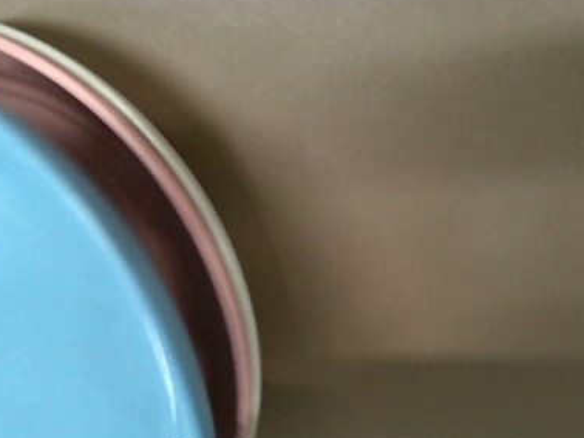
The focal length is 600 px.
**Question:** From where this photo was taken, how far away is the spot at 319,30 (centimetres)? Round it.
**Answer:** It's roughly 16 centimeters from the lens.

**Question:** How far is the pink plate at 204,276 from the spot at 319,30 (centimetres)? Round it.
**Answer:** Estimated: 7 centimeters.

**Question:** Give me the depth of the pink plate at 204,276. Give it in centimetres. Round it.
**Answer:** The pink plate at 204,276 sits about 16 centimeters away.

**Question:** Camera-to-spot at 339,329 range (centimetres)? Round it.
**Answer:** Maybe 19 centimeters.

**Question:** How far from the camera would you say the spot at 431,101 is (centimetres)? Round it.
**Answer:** Depth: 16 centimeters.

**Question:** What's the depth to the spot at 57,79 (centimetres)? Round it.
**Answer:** Estimated at 16 centimeters.

